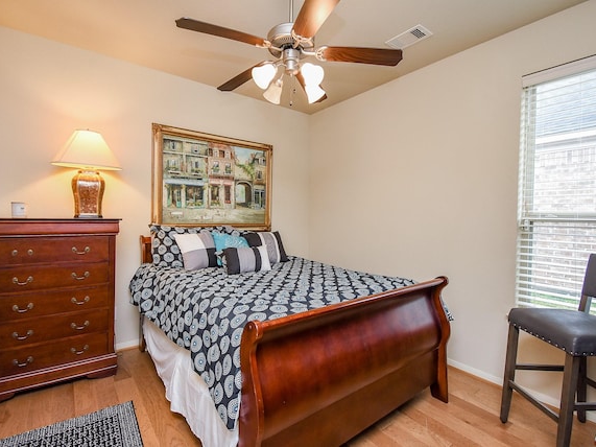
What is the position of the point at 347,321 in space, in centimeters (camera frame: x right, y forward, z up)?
(25, 160, -49)

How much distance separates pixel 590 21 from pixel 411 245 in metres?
1.89

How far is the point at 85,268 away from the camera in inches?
88.2

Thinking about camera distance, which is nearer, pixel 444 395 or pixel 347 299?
pixel 347 299

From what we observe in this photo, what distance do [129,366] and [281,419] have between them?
6.04 feet

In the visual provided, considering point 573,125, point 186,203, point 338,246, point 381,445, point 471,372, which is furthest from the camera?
point 338,246

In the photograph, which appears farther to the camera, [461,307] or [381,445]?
[461,307]

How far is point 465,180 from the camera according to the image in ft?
8.27

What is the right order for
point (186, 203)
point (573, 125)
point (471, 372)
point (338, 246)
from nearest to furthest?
point (573, 125) < point (471, 372) < point (186, 203) < point (338, 246)

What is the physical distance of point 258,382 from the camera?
3.97 feet

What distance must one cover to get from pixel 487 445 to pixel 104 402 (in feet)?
7.55

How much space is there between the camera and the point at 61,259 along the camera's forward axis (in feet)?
7.06

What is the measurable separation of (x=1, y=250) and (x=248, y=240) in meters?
1.72

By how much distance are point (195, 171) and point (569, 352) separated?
3068 millimetres

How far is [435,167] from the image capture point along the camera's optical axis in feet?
8.92

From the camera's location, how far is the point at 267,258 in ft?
8.91

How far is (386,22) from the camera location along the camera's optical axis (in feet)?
7.06

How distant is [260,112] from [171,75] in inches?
39.7

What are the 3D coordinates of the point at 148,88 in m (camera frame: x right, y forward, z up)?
(-1.37, 2.90, 1.24)

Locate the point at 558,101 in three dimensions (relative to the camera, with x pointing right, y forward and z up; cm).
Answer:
(171, 207, 80)

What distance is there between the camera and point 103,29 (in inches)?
89.7

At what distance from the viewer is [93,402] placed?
2032 millimetres
